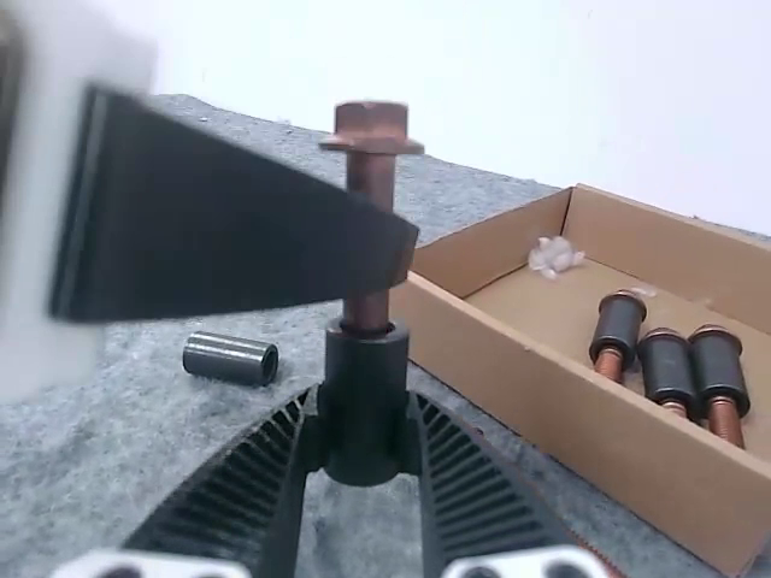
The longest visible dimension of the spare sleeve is 4 centimeters.
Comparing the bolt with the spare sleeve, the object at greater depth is the spare sleeve.
